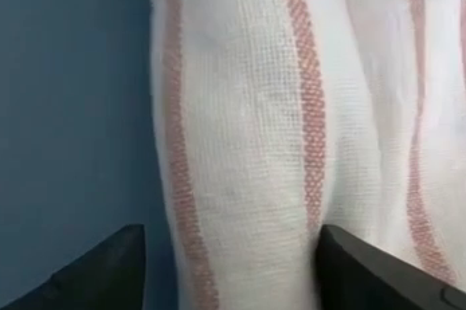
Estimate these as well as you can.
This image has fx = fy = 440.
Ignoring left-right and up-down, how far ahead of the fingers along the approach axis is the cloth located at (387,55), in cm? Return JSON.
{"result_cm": 3.3}
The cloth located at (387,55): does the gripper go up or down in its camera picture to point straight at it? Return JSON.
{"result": "up"}
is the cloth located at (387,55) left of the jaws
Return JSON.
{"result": false}
